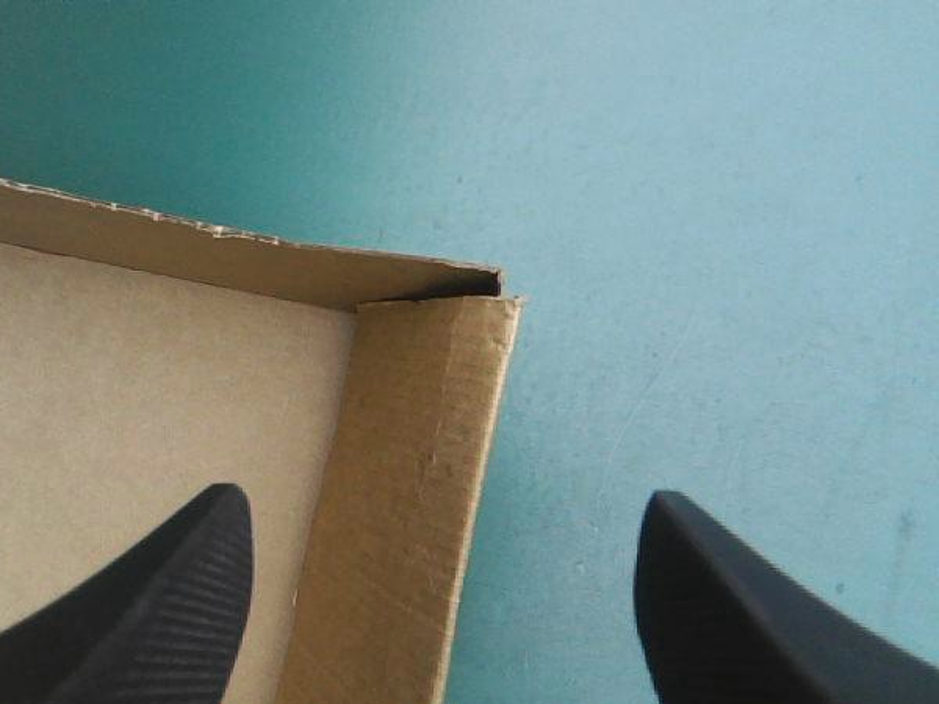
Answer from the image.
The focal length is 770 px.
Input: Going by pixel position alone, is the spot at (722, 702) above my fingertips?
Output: no
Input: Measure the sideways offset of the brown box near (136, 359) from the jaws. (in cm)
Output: left by 11.5
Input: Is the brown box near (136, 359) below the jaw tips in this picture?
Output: no
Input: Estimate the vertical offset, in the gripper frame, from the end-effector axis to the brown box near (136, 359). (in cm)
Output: down by 3.7
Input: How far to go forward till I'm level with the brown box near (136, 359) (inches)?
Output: 6.6
